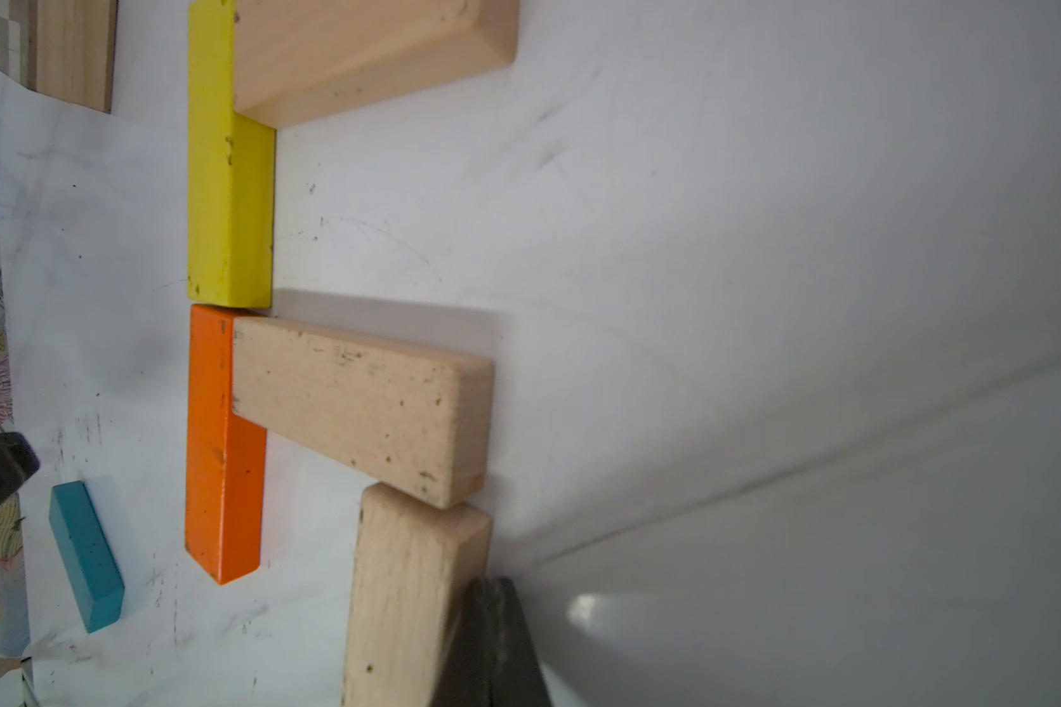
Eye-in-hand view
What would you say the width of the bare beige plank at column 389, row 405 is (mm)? ~29 millimeters.
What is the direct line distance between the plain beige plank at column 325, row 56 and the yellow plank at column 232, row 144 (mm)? ~45 millimeters.
